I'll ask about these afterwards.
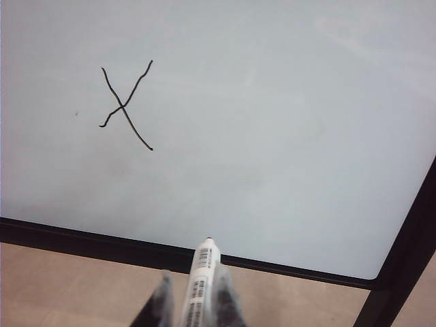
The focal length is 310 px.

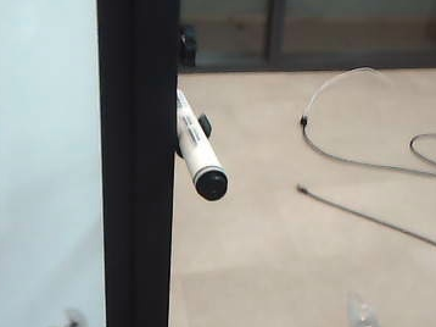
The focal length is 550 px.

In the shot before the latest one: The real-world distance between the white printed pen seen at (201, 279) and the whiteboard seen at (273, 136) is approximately 218 mm.
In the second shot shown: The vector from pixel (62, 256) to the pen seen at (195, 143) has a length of 108 mm.
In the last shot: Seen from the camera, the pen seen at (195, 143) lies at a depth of 280 mm.
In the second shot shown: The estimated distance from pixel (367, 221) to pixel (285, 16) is 1195 mm.
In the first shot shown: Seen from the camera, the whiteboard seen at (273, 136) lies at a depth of 305 mm.
